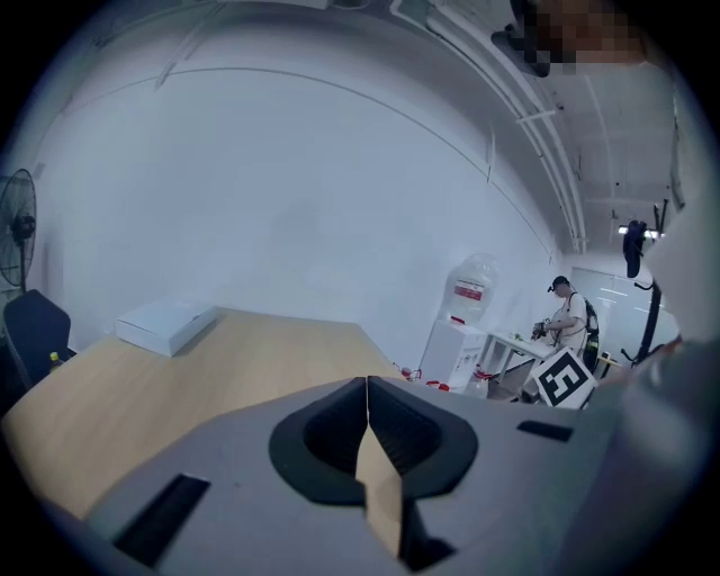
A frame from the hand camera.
Q1. Seen from the camera, which is farther off, the point at (x=483, y=268) or the point at (x=216, y=236)?
A1. the point at (x=483, y=268)

Q2. how far the point at (x=451, y=164) from the point at (x=483, y=268)
A2. approx. 795 millimeters

Q3. Camera-wise, the point at (x=451, y=164) or the point at (x=258, y=372), which is closer?
A3. the point at (x=258, y=372)

